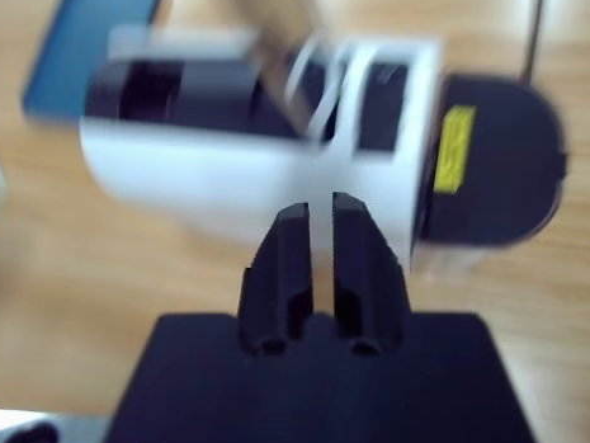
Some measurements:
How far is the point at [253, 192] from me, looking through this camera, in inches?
8.0 inches
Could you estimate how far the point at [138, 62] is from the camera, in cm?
21.8 centimeters
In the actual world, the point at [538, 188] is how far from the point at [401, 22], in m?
0.315 meters
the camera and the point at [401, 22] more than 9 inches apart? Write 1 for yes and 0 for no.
1
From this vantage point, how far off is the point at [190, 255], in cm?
43.1 centimeters
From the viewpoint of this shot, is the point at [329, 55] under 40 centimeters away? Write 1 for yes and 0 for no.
1
